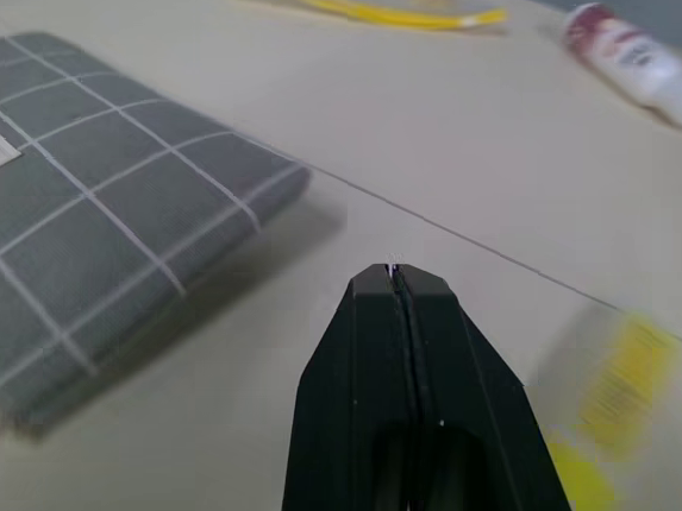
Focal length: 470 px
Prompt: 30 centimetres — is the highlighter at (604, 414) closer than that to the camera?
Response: yes

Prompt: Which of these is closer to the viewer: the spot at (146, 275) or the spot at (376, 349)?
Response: the spot at (376, 349)

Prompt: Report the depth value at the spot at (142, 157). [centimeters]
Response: 19.0 centimetres

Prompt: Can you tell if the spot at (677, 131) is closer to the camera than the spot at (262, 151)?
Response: no

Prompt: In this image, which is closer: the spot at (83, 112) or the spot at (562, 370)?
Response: the spot at (562, 370)

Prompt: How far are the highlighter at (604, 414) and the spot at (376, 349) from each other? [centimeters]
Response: 13.9 centimetres

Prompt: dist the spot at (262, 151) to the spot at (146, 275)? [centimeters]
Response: 8.3 centimetres

